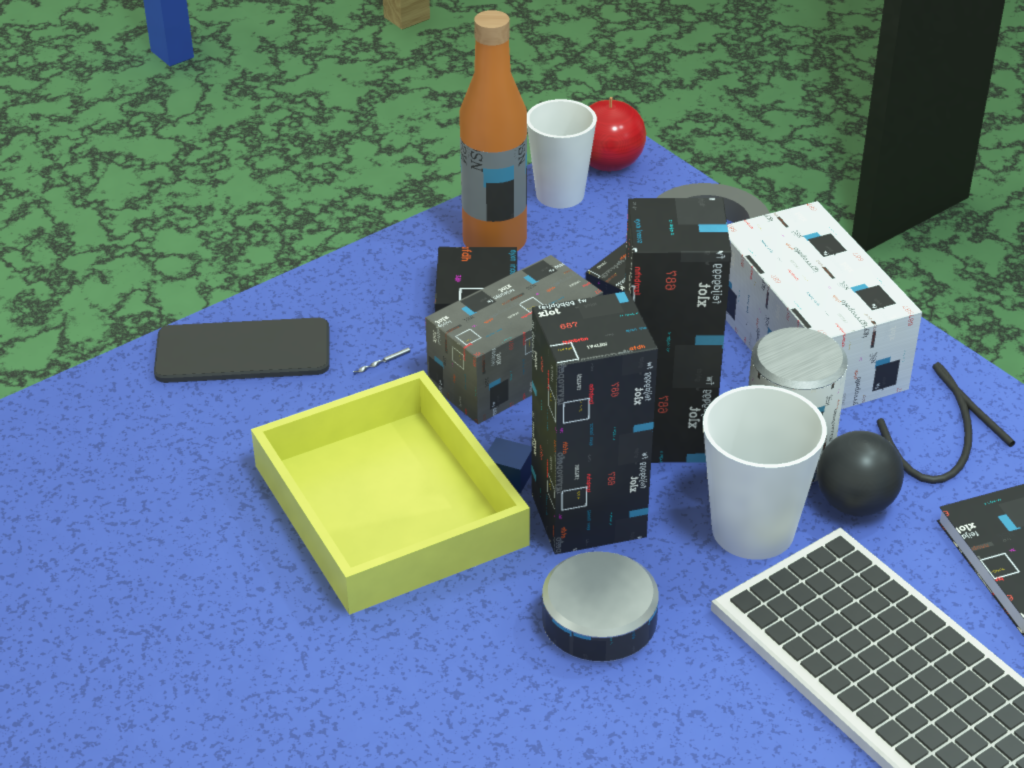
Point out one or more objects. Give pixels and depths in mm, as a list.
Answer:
- block (512, 461): 1494 mm
- tray (390, 490): 1503 mm

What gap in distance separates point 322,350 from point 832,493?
0.46 meters

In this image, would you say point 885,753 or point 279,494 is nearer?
point 885,753

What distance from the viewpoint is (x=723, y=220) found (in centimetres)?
142.1

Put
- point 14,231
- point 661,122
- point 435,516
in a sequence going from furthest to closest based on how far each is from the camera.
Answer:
point 661,122
point 14,231
point 435,516

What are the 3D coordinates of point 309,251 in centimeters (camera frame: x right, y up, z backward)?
(-33.5, 21.9, -312.2)

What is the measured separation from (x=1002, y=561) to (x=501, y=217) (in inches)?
21.92

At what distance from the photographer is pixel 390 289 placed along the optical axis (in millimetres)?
1706

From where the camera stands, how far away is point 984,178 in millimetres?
3273

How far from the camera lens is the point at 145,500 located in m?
1.50

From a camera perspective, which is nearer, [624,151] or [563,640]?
[563,640]

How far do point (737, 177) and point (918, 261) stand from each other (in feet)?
1.21

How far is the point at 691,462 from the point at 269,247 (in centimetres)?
171.8

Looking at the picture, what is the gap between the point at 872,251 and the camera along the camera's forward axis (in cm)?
311.4

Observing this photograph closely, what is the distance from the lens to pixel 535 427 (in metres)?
1.44

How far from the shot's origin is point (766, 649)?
1362mm

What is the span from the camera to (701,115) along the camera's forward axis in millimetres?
3431

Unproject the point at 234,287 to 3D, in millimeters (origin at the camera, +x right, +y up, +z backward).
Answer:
(-448, 156, -3049)
